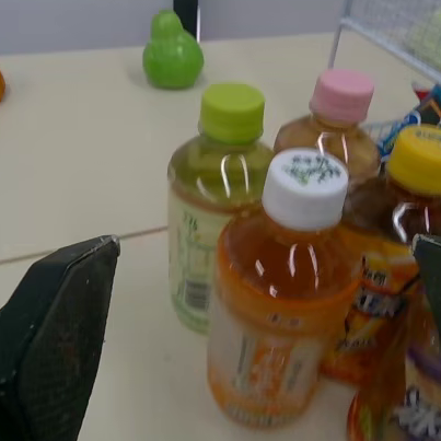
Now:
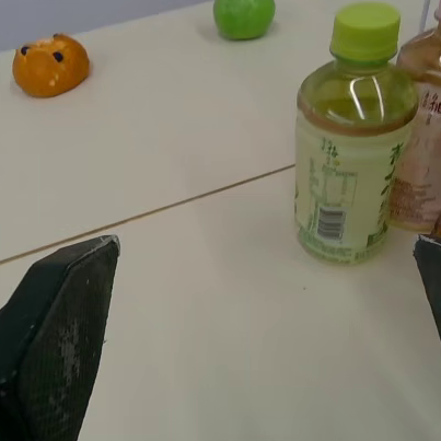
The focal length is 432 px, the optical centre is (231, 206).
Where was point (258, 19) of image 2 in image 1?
[185, 71]
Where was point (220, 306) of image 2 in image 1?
hidden
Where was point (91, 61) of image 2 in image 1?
[7, 86]
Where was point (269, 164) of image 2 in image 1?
[162, 220]
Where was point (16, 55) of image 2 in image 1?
out of view
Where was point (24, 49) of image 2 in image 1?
out of view
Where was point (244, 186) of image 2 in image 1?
[131, 240]
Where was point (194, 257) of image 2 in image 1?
hidden
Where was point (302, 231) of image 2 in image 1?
[173, 298]
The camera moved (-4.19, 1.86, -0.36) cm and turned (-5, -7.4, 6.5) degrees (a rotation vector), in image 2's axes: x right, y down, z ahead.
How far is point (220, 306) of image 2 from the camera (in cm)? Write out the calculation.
Match in image 1: hidden, so can't triangulate
Depth ≈ 26.3 cm
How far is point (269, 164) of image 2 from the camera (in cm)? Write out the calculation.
Match in image 1: (162, 220)
Lens distortion: small
With the camera's turn undone = (162, 220) rotated by (5, 7.4, -6.5) degrees = (218, 187)
Disparity in x = 218 - 269 = -51 px
Pixels from centre = 218 - 231 = -13 px
Depth = (focal length * move right - pixels from centre * move ahead) / disparity = (432 * (-4.19) - (-13) * (-0.36)) / (-51) = (-1810.08 - 4.68) / (-51) = -1814.76 / (-51) = 35.6 cm
